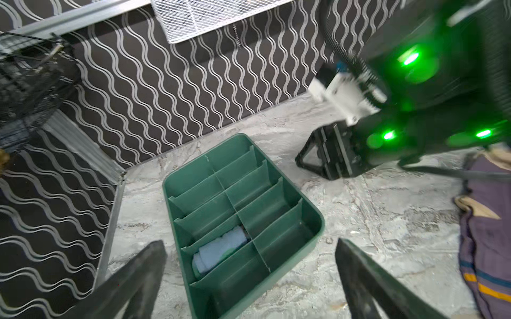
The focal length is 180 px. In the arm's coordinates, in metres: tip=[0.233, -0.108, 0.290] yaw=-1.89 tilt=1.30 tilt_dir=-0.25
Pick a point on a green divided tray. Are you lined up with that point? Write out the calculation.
Green divided tray: at (229, 189)
Spot straight below the gripper: below the picture
Offset right in the picture ≈ -0.097 m
Offset up in the picture ≈ 0.207 m
Picture right, in the arm's axes = (cos(yaw), sin(yaw)) = (cos(-1.89), sin(-1.89)) = (-0.314, -0.949)
Picture up, in the arm's axes = (-sin(yaw), cos(yaw)) = (0.949, -0.314)
Move = offset right * picture right + offset up * picture up = -0.097 * (-0.314, -0.949) + 0.207 * (0.949, -0.314) = (0.227, 0.027) m
Target = tip + move = (0.233, -0.108) + (0.227, 0.027) = (0.460, -0.081) m
Length of the move = sqrt(0.227^2 + 0.027^2) = 0.229 m
Lined up (within 0.02 m)? 0.229 >= 0.02, so no
